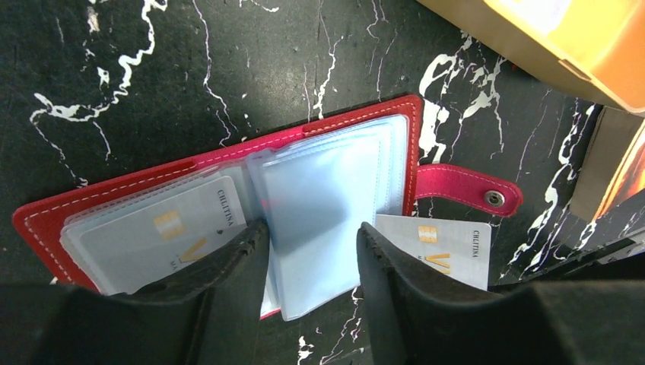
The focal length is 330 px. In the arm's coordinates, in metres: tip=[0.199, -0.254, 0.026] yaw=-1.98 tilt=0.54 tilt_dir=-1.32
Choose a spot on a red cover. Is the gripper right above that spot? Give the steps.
Red cover: at (446, 182)
Spot straight below the gripper: (311, 224)
Error right in the picture ≈ 0.079 m
Error up in the picture ≈ 0.003 m
Picture right, in the arm's axes = (cos(yaw), sin(yaw)) = (cos(-1.98), sin(-1.98)) = (-0.398, -0.917)
Picture up, in the arm's axes = (-sin(yaw), cos(yaw)) = (0.917, -0.398)
Move = error right * picture right + error up * picture up = 0.079 * (-0.398, -0.917) + 0.003 * (0.917, -0.398) = (-0.029, -0.074) m
Target = tip + move = (0.199, -0.254) + (-0.029, -0.074) = (0.170, -0.328) m
Distance to move = sqrt((-0.029)^2 + (-0.074)^2) = 0.079 m
Lined up (within 0.02 m)? 0.079 >= 0.02, so no
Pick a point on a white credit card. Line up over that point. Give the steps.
White credit card: at (141, 246)
Spot straight below the gripper: (311, 224)
Error right in the picture ≈ -0.068 m
Error up in the picture ≈ 0.013 m, ignoring height (the point only appears below the landing spot because of the viewpoint)
Picture right, in the arm's axes = (cos(yaw), sin(yaw)) = (cos(-1.98), sin(-1.98)) = (-0.398, -0.917)
Picture up, in the arm's axes = (-sin(yaw), cos(yaw)) = (0.917, -0.398)
Move = error right * picture right + error up * picture up = -0.068 * (-0.398, -0.917) + 0.013 * (0.917, -0.398) = (0.039, 0.057) m
Target = tip + move = (0.199, -0.254) + (0.039, 0.057) = (0.238, -0.197) m
Distance to move = sqrt(0.039^2 + 0.057^2) = 0.069 m
Lined up before moving (within 0.02 m)? 0.069 >= 0.02, so no
